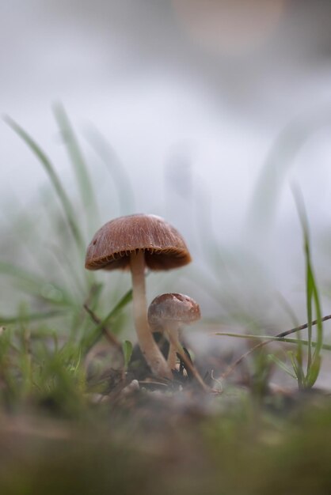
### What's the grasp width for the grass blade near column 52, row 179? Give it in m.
Approximately 0.002 m.

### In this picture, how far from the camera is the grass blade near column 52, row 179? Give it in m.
Somewhere near 0.169 m.

